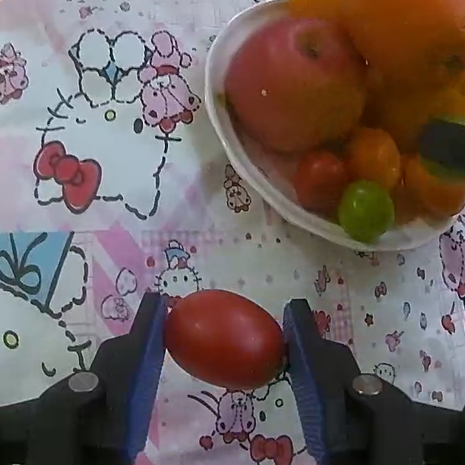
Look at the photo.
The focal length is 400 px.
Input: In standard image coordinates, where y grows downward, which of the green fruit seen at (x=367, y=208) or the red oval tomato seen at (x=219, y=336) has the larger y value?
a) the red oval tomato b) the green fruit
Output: a
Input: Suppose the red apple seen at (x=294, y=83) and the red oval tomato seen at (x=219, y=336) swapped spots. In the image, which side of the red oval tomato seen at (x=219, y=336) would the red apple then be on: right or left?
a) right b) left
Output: b
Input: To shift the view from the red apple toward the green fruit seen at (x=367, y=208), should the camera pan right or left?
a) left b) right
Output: b
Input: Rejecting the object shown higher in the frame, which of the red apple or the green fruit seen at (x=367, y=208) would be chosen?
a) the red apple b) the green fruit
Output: b
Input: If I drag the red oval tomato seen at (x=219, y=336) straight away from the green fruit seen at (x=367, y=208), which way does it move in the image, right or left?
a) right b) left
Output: b
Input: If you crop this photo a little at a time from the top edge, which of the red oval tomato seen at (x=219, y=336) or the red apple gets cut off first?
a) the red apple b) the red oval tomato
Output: a
